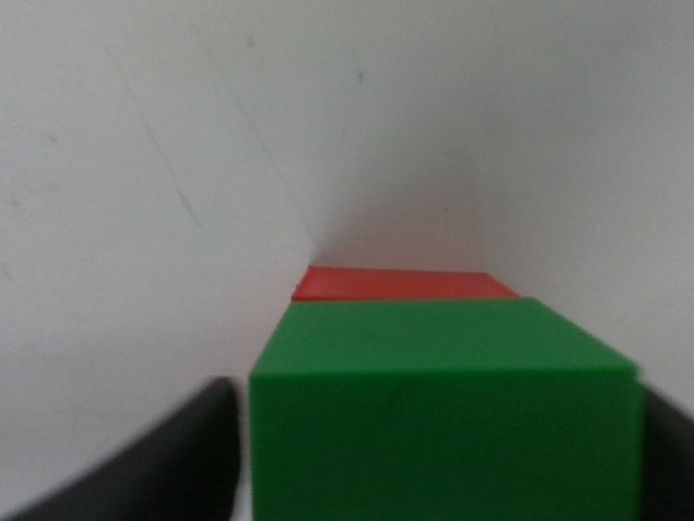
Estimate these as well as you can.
### Which is nearest the camera out of the spot at pixel x=626, y=48 and the spot at pixel x=188, y=423?
the spot at pixel x=188, y=423

### From the camera, how far is the spot at pixel x=81, y=481 (centimetres)? Roughly is fine.
8cm

### What is the direct line distance between the spot at pixel x=558, y=358 and the spot at pixel x=188, y=423 (centimetres)? Roughly is fine.
6cm

### Range to the spot at pixel x=440, y=77 (centimetres)? Roughly is fine.
17cm

### I'm wondering how far the spot at pixel x=626, y=48 is from the spot at pixel x=81, y=481. (in centimetres) Roughly is fine.
16cm

### Roughly how far is the spot at pixel x=123, y=369 from the spot at pixel x=334, y=291 in the actual scene (centimetres)? Roughly is fine.
7cm

### Report the depth value at the spot at pixel x=123, y=369. (in centimetres) Roughly is fine.
18cm

### Range to the spot at pixel x=558, y=358 (centimetres)? Roughly is fine.
10cm

